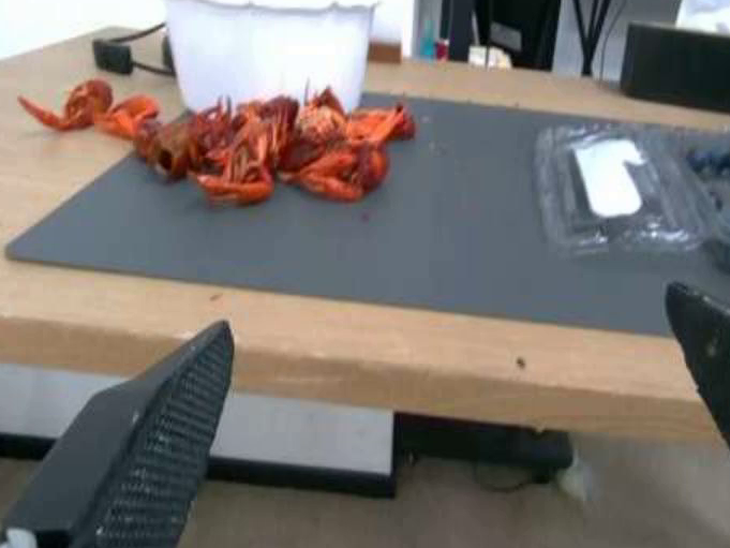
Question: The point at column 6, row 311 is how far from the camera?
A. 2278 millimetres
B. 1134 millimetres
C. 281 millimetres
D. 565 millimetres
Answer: C.

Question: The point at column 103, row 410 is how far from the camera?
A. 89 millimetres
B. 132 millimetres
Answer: A.

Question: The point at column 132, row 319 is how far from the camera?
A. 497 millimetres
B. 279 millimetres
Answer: B.

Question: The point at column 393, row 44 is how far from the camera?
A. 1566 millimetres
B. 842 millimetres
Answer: B.

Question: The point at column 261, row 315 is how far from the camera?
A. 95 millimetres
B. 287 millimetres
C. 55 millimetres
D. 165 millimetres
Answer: B.

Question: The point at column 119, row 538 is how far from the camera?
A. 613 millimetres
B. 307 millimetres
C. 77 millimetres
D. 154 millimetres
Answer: C.

